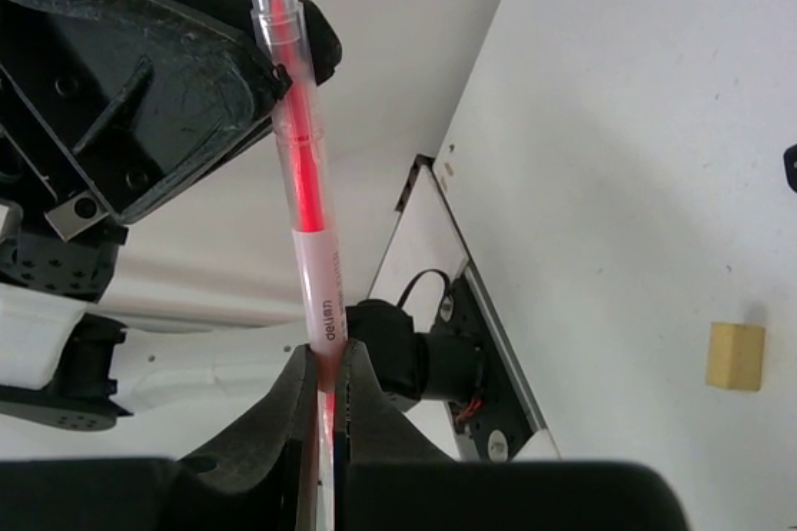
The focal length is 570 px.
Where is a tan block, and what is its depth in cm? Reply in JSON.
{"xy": [739, 345], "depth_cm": 27.1}
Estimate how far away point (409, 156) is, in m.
0.743
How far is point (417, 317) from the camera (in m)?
0.697
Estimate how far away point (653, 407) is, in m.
0.336
